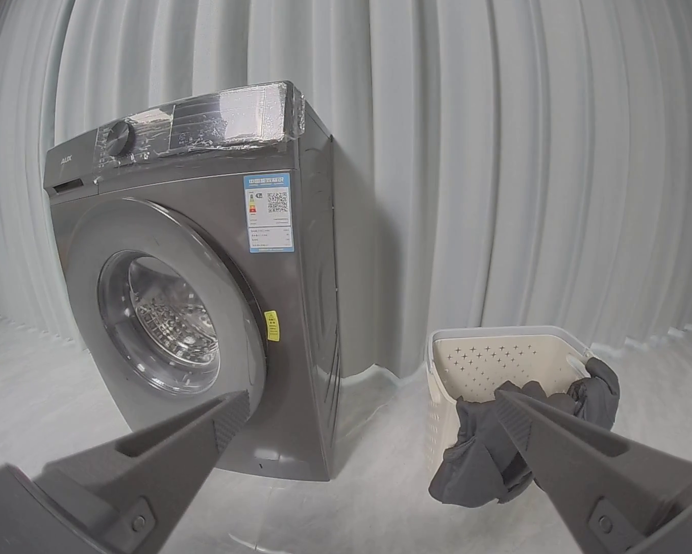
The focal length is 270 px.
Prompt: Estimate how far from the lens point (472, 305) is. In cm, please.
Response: approximately 82.1 cm

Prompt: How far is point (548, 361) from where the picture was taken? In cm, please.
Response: approximately 58.3 cm

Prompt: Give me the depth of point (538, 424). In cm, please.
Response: approximately 7.1 cm

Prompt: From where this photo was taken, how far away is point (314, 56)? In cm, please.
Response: approximately 67.0 cm

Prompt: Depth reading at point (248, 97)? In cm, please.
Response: approximately 30.7 cm

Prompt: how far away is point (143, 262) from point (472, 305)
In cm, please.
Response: approximately 91.6 cm

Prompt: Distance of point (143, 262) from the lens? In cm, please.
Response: approximately 48.5 cm

